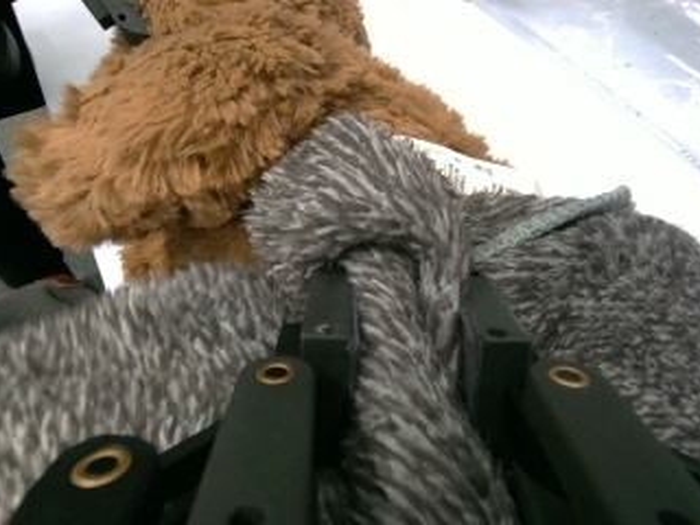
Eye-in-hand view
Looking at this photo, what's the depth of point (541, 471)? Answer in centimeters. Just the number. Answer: 6.4
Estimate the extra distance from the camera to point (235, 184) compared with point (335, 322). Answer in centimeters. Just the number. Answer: 8.3
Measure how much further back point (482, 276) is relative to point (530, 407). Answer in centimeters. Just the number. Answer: 2.9
